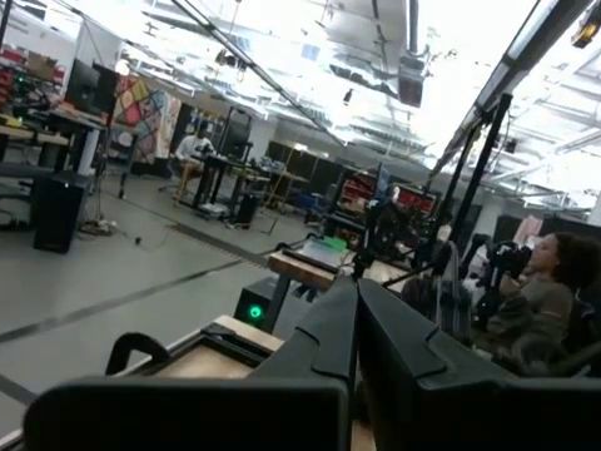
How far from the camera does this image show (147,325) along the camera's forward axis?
2689 mm

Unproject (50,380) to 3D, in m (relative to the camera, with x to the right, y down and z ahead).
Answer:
(-1.146, 0.711, 1.904)

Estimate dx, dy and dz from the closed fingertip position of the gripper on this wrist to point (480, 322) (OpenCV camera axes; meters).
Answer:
(0.831, 0.438, 1.749)

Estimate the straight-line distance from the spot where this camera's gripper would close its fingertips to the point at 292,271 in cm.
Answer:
180.4

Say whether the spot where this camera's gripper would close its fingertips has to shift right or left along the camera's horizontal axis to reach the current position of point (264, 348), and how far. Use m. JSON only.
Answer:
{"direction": "left", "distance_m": 0.095}

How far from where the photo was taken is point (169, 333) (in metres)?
2.673

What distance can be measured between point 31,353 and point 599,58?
4.882 meters

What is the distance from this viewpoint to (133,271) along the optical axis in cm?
347.1

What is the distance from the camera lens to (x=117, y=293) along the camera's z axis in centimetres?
299.1

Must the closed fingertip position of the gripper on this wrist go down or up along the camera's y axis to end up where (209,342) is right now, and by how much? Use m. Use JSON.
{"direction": "down", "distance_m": 0.231}

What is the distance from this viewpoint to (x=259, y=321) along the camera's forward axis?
2.374 meters

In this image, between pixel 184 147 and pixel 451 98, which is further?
pixel 184 147

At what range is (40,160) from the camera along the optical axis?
379.6cm

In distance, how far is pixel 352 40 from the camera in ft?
17.072

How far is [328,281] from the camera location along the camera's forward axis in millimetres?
1850

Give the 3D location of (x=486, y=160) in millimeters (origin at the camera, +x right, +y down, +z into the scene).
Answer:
(865, -300, 1837)

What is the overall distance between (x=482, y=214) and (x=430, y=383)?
579.5 centimetres

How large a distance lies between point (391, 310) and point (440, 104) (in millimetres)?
5882

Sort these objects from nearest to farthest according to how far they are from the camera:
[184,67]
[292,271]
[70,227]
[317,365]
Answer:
1. [317,365]
2. [292,271]
3. [70,227]
4. [184,67]

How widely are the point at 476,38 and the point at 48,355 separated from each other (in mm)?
4501

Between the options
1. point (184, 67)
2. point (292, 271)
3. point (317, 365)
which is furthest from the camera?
point (184, 67)

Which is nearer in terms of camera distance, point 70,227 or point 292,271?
point 292,271

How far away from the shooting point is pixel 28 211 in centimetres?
368.2

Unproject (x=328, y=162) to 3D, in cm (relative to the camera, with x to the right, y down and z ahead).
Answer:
(41.6, -92.1, 591.9)

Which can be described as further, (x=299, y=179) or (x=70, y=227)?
(x=299, y=179)

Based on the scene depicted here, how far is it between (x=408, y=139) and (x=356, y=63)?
1.260 m

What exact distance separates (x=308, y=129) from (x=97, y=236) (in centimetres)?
322.8
